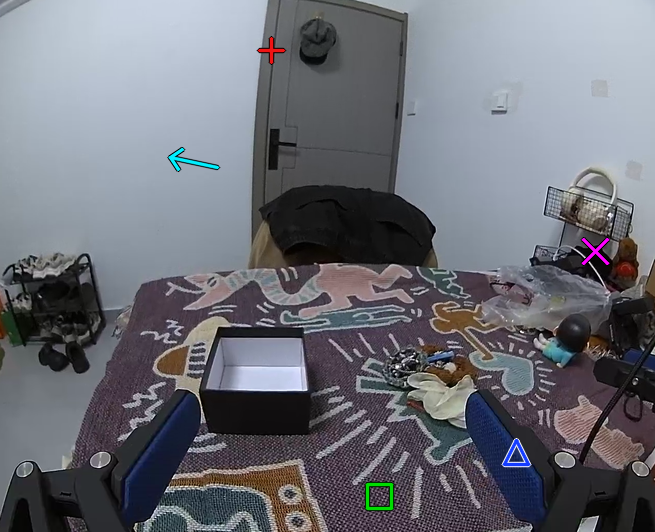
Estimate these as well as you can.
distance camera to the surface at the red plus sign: 148 cm
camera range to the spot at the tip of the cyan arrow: 154 cm
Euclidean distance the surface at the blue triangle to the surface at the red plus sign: 194 cm
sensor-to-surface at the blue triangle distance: 7 cm
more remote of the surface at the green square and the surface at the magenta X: the surface at the magenta X
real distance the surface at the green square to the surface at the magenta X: 91 cm
